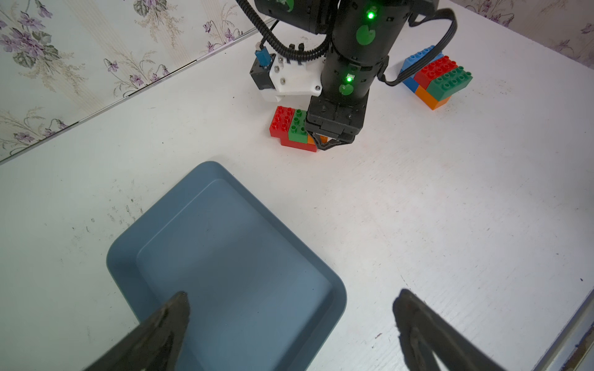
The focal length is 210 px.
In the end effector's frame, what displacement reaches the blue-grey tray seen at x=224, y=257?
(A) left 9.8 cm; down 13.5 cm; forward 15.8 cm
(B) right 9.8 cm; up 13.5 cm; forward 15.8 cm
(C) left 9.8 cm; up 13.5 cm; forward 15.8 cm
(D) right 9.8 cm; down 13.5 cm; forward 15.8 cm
A
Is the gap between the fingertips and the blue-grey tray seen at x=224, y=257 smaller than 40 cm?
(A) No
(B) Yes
B
